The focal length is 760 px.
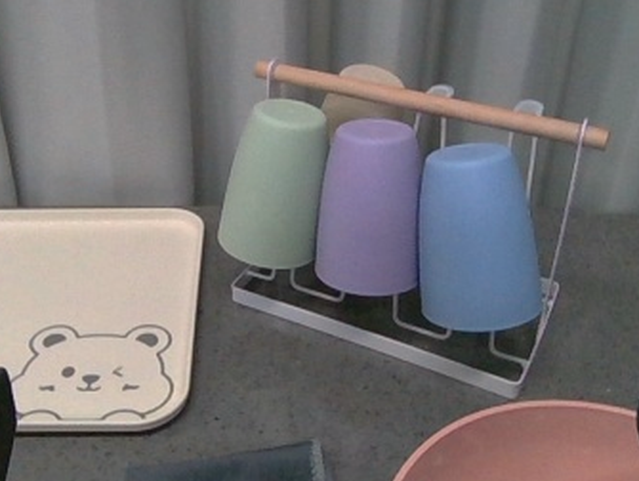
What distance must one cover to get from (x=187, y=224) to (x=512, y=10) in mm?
352

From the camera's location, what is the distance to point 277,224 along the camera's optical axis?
548 mm

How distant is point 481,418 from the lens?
38.4cm

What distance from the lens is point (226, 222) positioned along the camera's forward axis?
0.573 metres

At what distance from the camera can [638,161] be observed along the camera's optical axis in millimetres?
760

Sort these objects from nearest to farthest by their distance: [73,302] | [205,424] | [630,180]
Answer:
[205,424] < [73,302] < [630,180]

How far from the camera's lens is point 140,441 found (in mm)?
489

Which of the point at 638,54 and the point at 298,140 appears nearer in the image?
the point at 298,140

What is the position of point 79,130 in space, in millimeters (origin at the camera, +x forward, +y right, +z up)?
(689, -225, 102)

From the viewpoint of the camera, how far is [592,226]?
0.757 m

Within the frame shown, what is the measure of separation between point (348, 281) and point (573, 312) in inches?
8.34

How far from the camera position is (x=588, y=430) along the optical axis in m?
0.396

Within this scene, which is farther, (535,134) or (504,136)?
(504,136)

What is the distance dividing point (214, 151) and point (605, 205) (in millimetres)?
396

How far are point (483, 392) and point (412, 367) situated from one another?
0.170ft

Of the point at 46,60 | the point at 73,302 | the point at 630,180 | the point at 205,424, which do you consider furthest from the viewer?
the point at 630,180

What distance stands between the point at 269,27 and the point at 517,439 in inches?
16.64

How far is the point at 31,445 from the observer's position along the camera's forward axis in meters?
0.480

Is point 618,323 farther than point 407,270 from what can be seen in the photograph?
Yes

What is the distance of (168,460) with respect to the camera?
0.477 meters

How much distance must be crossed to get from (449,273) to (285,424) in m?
0.147

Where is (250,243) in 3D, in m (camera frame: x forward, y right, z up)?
(0.560, -0.051, -0.002)

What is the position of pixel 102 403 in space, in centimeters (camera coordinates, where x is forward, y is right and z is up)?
(50.9, -14.8, -11.1)
